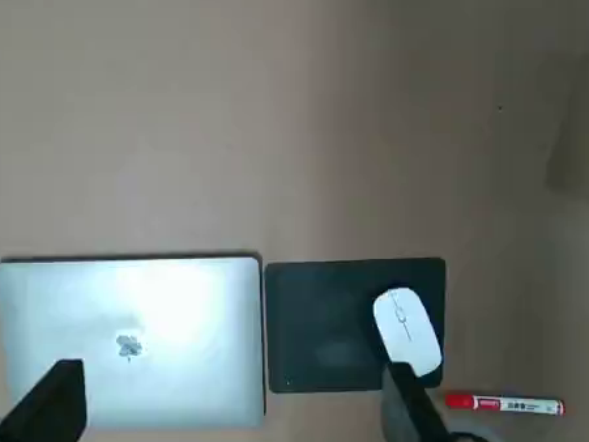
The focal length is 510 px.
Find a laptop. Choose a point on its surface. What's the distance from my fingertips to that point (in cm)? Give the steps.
Where the fingertips would meet: pixel (238, 368), depth ≈ 15.6 cm
Laptop: pixel (165, 332), depth ≈ 59.0 cm
Ahead = object depth − fingertip depth = 59.0 − 15.6 = 43.4 cm
Right of the fingertips ≈ -10.8 cm
Down from the fingertips ≈ 10.0 cm
Distance = √(ahead² + right² + down²) = √(43.4² + (-10.8)² + 10.0²) = 45.8 cm
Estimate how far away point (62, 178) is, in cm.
56.8
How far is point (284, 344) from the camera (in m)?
0.599
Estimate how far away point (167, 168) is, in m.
0.566
